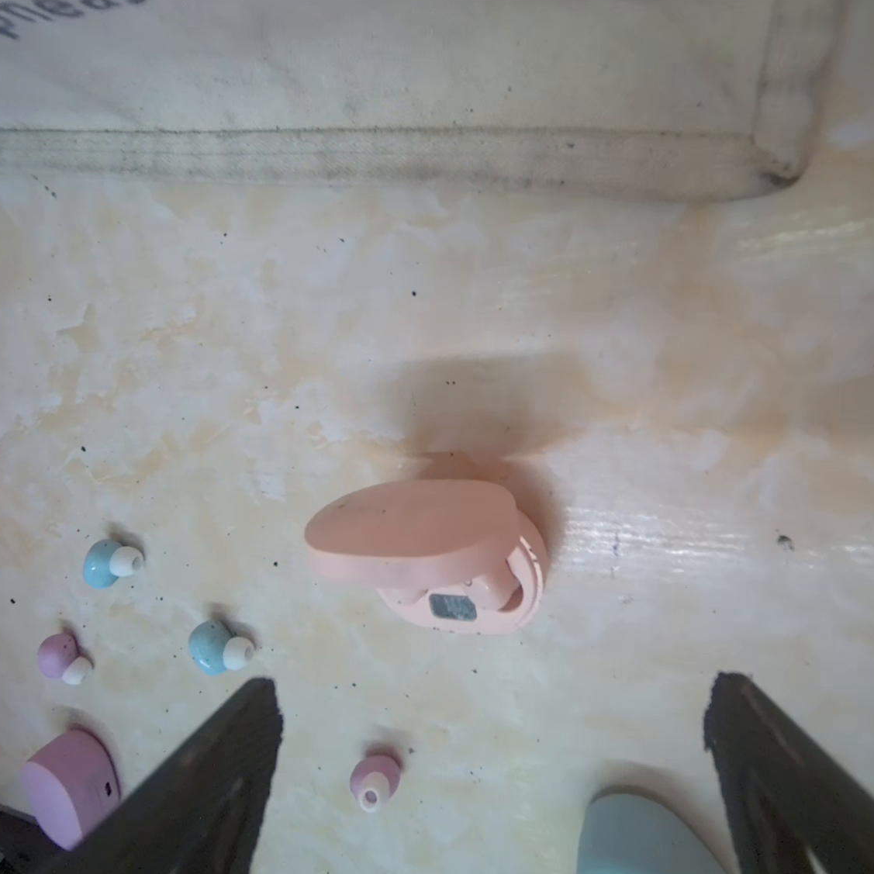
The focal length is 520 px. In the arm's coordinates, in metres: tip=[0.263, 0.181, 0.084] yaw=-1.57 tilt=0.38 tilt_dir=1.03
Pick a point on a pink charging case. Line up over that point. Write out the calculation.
Pink charging case: pixel (435, 560)
Spot straight below the gripper: (569, 522)
Offset right in the image: about -0.022 m
Offset up in the image: about 0.011 m (measured in the arm's xy plane; from this camera angle, the point appears below the landing spot)
Image right, in the arm's axes = (cos(yaw), sin(yaw)) = (cos(-1.57), sin(-1.57)) = (0.001, -1.000)
Image up, in the arm's axes = (-sin(yaw), cos(yaw)) = (1.000, 0.001)
Move = offset right * image right + offset up * image up = -0.022 * (0.001, -1.000) + 0.011 * (1.000, 0.001) = (0.011, 0.022) m
Goal = tip + move = (0.263, 0.181) + (0.011, 0.022) = (0.274, 0.203) m
Distance to move = sqrt(0.011^2 + 0.022^2) = 0.025 m
Already lined up (within 0.02 m)? 0.025 >= 0.02, so no
